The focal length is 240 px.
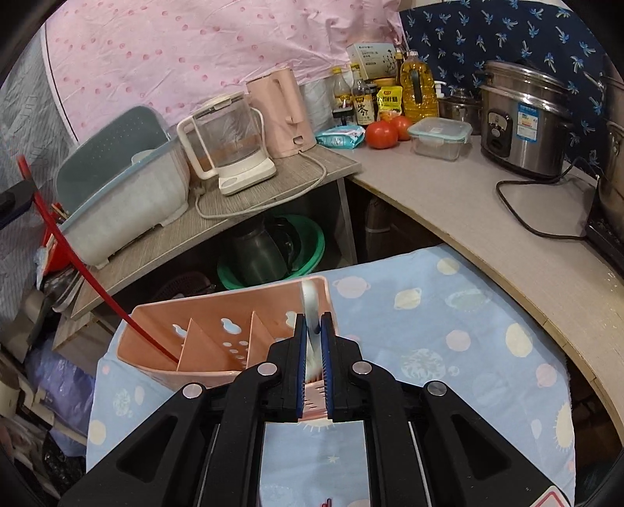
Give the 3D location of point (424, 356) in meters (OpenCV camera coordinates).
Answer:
(0.120, 0.103, 0.231)

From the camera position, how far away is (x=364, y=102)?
0.66 meters

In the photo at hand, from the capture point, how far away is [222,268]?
69.5 centimetres

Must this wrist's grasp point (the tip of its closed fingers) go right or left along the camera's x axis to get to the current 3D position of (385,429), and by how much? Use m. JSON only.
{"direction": "right", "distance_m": 0.016}

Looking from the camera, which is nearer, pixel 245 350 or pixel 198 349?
pixel 198 349

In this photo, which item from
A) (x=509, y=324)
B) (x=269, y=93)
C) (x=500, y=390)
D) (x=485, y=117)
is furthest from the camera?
(x=269, y=93)

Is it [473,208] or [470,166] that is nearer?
[473,208]

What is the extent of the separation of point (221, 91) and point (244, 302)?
0.71 metres

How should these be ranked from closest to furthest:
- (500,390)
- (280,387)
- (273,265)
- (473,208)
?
1. (280,387)
2. (500,390)
3. (473,208)
4. (273,265)

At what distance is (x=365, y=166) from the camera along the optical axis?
52.2cm

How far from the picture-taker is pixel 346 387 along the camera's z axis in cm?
6.9

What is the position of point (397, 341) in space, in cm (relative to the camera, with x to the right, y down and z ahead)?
(9.5, 9.0, 25.3)

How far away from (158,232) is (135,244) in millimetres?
86

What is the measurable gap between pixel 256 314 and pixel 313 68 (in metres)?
0.84

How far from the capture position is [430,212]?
1.158 ft

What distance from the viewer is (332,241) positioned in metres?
0.76

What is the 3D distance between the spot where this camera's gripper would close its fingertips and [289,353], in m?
0.04

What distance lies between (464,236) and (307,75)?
2.425 ft

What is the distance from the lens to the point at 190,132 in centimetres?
45.2

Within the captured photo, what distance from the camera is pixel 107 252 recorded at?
44.9 centimetres

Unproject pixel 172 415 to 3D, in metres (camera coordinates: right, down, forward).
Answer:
(-0.039, 0.042, 0.048)

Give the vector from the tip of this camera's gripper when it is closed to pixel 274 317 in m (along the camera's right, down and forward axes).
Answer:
(-0.032, 0.006, 0.054)

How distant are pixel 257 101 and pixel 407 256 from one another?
50.5cm

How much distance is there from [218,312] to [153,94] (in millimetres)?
720

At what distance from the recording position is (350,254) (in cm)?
71.1

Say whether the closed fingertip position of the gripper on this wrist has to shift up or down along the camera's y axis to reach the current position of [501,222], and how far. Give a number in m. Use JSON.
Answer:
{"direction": "up", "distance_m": 0.101}
